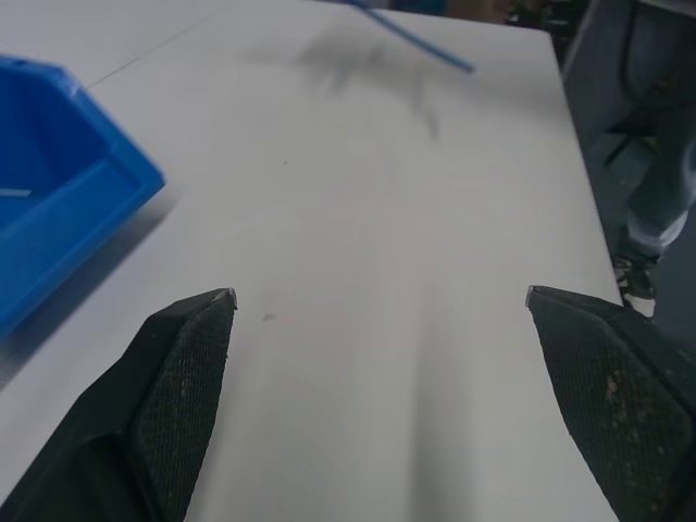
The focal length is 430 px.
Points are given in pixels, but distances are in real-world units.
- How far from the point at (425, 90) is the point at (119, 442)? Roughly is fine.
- 0.38 m
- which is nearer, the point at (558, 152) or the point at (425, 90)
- the point at (558, 152)
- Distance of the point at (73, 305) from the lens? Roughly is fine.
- 0.19 m
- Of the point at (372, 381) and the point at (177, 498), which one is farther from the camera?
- the point at (372, 381)
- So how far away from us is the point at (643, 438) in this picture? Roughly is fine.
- 0.06 m
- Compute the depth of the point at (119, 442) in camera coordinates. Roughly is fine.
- 0.06 m
